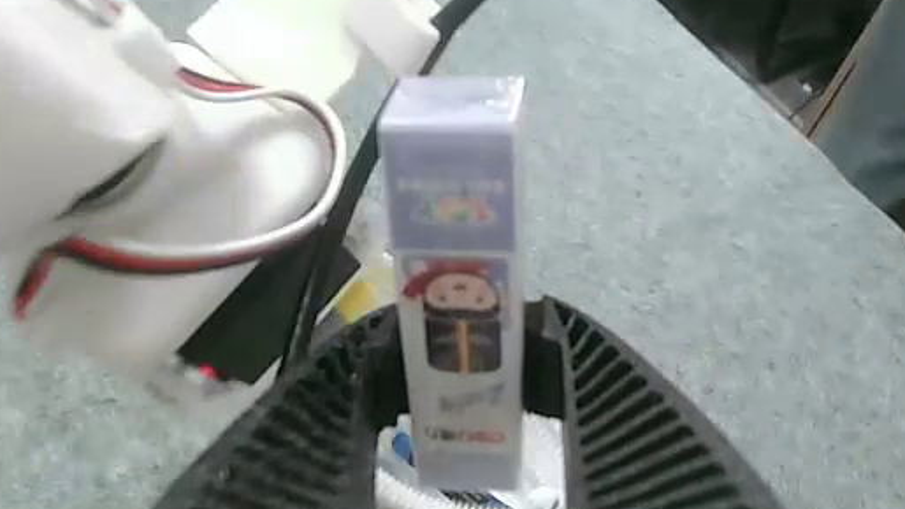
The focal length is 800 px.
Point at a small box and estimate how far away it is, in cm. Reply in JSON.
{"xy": [452, 218], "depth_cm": 11.4}
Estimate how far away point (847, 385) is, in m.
0.422
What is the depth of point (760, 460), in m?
0.384
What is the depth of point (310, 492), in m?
0.090
